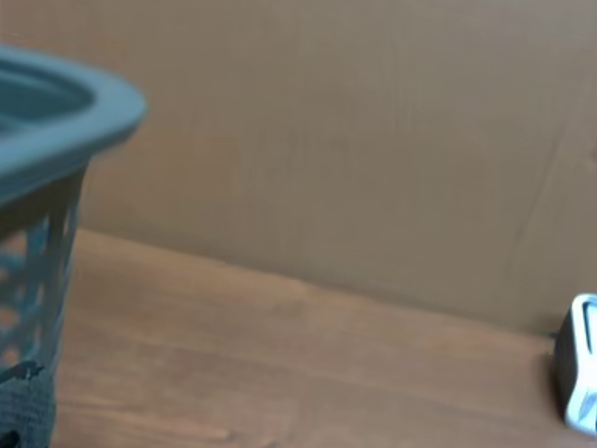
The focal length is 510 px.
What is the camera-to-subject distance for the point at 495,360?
54.5 cm

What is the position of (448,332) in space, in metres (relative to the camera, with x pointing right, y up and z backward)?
(0.175, -0.125, -0.578)

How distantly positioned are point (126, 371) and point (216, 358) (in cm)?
8.0

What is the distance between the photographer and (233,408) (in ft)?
1.415

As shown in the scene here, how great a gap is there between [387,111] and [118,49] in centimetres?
31.9

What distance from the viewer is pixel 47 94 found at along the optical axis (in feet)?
0.738

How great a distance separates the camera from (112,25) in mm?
582

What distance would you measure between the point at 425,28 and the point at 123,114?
0.426 m

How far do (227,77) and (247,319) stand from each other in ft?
0.896

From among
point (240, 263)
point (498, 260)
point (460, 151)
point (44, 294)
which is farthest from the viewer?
point (240, 263)

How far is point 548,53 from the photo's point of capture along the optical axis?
0.505 m

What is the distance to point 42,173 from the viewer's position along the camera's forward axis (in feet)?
0.451

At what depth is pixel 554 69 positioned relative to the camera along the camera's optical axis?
0.509 m

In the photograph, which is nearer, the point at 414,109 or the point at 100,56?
the point at 414,109

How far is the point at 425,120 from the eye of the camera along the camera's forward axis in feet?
1.818

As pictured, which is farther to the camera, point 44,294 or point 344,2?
point 344,2

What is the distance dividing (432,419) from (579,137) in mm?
337

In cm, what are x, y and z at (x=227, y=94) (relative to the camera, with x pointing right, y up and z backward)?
(-8.1, 15.0, -58.6)

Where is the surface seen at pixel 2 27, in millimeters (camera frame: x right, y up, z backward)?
(-349, 233, -608)

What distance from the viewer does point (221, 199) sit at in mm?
637

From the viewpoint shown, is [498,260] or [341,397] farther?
[498,260]

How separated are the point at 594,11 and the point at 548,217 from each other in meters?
0.223

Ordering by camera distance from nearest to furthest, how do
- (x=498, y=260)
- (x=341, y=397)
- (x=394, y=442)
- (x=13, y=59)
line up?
(x=13, y=59)
(x=394, y=442)
(x=341, y=397)
(x=498, y=260)
